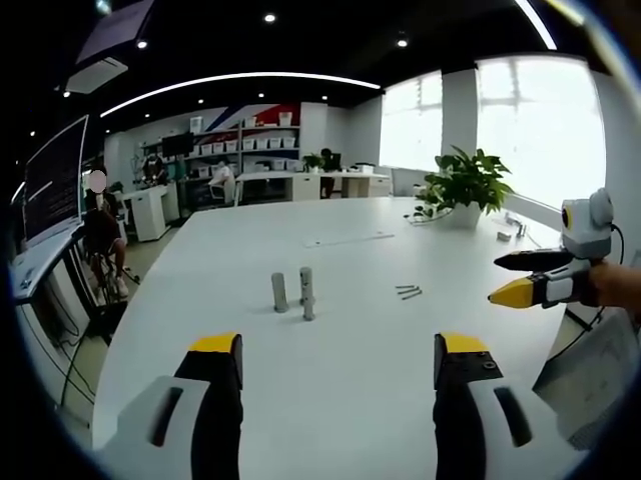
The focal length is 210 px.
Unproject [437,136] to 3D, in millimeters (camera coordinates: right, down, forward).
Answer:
(1681, -1728, 2822)

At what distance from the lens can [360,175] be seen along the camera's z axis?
3493 millimetres

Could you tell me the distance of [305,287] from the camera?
330 millimetres

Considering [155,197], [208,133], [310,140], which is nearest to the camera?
[155,197]

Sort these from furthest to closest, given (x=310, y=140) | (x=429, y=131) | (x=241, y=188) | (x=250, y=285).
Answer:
(x=310, y=140), (x=241, y=188), (x=429, y=131), (x=250, y=285)

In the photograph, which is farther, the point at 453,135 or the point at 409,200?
the point at 453,135

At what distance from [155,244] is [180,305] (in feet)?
10.060

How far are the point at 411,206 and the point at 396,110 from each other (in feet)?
11.991

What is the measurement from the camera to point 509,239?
68.8 cm

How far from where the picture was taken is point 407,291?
1.258 ft

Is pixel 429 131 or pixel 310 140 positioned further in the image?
pixel 310 140

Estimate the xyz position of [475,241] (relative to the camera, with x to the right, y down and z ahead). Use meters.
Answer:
(0.528, -0.006, 0.662)

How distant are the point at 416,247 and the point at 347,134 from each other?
5.965m

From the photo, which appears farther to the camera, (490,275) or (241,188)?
(241,188)

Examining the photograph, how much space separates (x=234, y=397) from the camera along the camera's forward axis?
6.5cm

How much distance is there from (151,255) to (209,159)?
327.9 centimetres

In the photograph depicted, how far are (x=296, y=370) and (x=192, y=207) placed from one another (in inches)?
180.85

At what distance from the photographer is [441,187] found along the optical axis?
832 mm

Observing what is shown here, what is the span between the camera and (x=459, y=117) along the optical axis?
2.216m

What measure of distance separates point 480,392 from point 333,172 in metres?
3.755

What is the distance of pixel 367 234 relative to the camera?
67.4cm

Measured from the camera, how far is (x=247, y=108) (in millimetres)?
4430

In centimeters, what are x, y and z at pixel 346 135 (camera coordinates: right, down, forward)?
(37.3, -313.9, 561.4)
